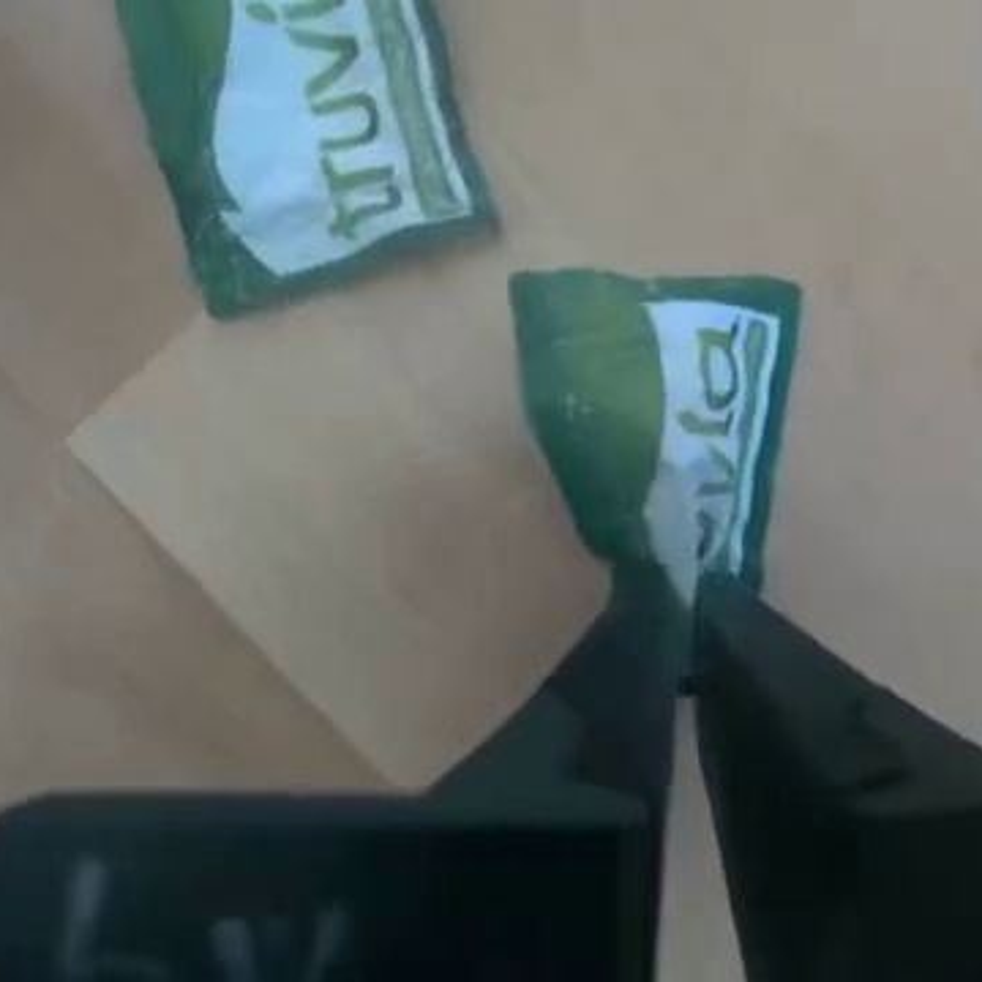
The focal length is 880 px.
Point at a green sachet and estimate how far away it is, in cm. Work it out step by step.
Location: (317, 167)
Opposite edges: (159, 163), (447, 78)
Span in pixels = √((447 - 159)² + (163 - 78)²) = 300 px
True span ≈ 3.3 cm
Distance from the camera = focal length · true span / span in pixels = 880 · 3.3 / 300 = 9.7 cm
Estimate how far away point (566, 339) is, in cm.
9.4
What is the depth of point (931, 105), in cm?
10.4
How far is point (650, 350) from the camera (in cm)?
9.4
